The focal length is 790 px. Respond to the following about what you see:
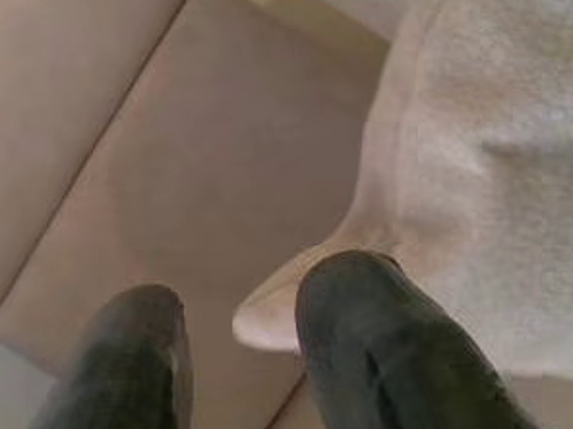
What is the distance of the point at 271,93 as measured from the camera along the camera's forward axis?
3.119ft

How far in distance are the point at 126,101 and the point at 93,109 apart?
4.0cm

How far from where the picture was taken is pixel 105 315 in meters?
0.091

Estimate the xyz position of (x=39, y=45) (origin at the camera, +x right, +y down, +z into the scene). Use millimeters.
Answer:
(-286, -197, 894)

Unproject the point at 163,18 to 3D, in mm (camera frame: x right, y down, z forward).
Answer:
(-144, -230, 922)

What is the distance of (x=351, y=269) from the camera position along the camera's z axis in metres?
0.093

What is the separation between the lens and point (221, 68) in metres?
0.939

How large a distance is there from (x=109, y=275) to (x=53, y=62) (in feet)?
0.861

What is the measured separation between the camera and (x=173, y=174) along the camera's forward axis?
3.093ft

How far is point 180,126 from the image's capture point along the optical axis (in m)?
0.939

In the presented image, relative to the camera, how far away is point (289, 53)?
0.949 metres

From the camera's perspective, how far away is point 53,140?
914mm

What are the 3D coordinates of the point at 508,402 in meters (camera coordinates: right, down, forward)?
(0.018, 0.016, 0.069)

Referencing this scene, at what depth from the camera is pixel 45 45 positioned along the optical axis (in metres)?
0.896
